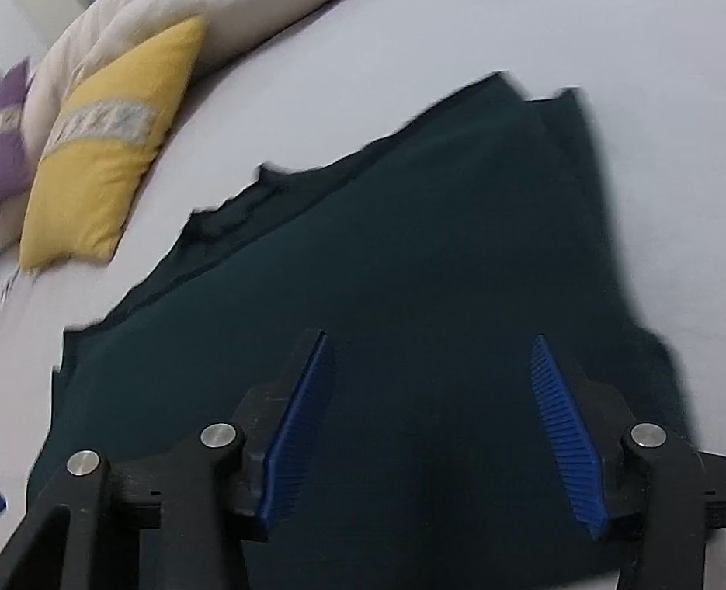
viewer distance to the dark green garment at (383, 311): 22 centimetres
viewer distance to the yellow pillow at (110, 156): 50 centimetres
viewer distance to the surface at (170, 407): 27 centimetres
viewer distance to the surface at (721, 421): 14 centimetres
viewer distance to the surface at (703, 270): 17 centimetres
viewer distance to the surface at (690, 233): 18 centimetres
